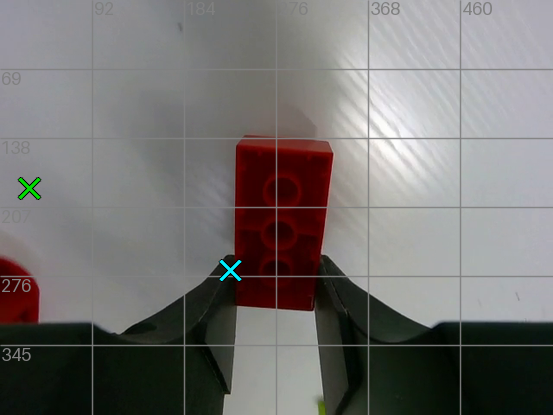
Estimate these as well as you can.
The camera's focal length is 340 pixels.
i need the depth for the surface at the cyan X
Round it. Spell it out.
Five inches.
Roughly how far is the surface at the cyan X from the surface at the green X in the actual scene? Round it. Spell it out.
Four inches.
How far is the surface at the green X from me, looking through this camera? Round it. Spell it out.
Six inches.
